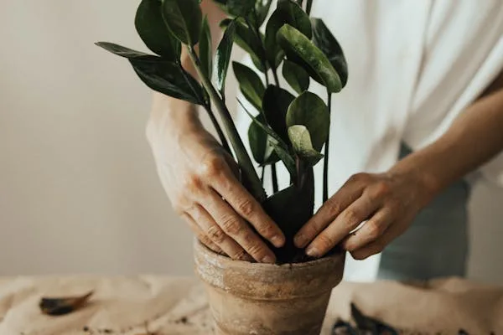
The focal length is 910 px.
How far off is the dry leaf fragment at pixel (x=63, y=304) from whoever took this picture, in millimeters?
Close to 1030 millimeters.
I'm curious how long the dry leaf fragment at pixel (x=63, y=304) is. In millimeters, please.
Around 60 millimeters long.
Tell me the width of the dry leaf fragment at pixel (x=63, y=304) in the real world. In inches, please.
Roughly 0.8 inches.
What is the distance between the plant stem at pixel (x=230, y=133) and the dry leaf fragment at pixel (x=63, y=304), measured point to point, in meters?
Close to 0.327 meters.
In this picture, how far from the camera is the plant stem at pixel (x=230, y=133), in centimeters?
I'd estimate 84.5 centimeters.
